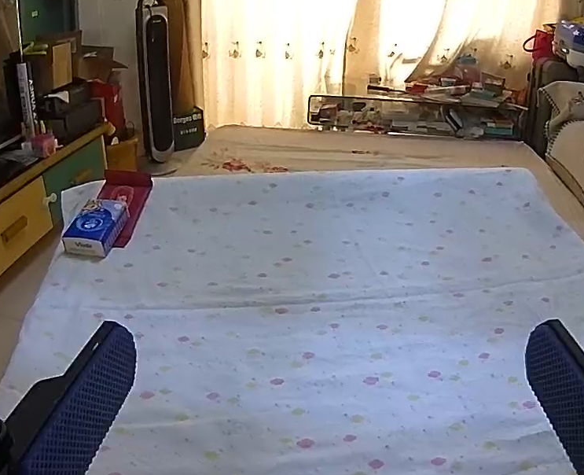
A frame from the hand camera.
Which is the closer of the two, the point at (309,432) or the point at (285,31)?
The point at (309,432).
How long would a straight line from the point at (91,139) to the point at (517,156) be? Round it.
Around 2.1 m.
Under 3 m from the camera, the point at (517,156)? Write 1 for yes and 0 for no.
1
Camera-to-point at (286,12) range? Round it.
Around 2.8 m.
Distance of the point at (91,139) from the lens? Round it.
Around 2.1 m.
